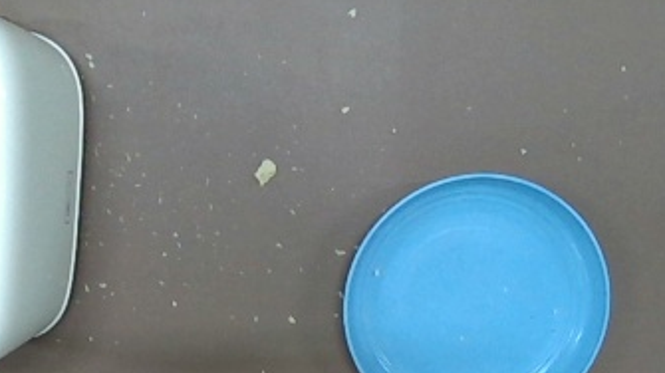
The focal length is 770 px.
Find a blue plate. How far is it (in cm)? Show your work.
Position in the image: (477, 298)
Edges: (346, 303), (608, 303)
Span in pixels = 608 - 346 = 262 px
Physical span ≈ 19.5 cm
Distance from the camera = focal length × physical span / span in pixels = 770 × 19.5 / 262 = 57.3 cm
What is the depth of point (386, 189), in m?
0.58
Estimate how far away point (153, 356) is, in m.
0.61
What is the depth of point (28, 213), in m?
0.47
